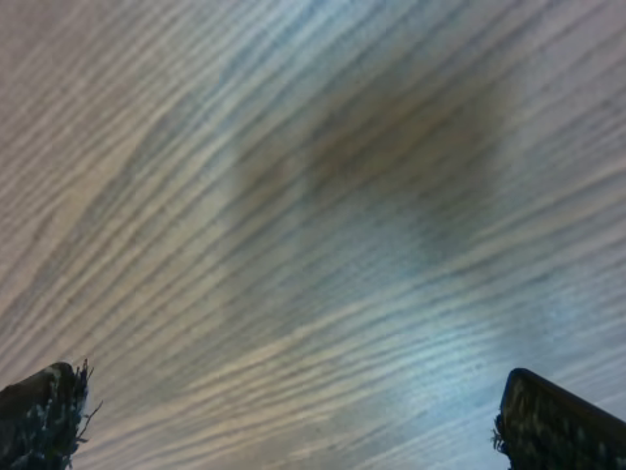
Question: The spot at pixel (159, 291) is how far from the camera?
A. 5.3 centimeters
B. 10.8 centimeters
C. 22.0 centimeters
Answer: C

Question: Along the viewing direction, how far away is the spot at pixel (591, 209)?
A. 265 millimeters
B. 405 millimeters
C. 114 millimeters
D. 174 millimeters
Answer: D

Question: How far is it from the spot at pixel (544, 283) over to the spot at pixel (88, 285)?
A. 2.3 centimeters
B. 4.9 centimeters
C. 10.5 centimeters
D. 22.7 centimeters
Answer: D

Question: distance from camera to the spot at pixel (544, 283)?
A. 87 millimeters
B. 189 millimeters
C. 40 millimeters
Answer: B

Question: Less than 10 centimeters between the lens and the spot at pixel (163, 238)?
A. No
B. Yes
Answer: A

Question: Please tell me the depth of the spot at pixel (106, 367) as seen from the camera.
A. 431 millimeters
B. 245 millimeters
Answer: B

